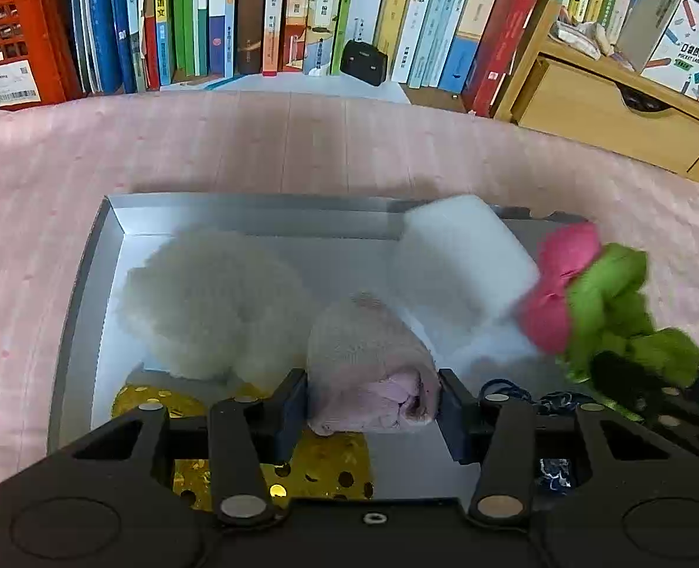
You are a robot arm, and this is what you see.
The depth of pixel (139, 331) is 0.160 meters.
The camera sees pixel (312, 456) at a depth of 0.149 meters.
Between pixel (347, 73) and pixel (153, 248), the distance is 0.240 meters.
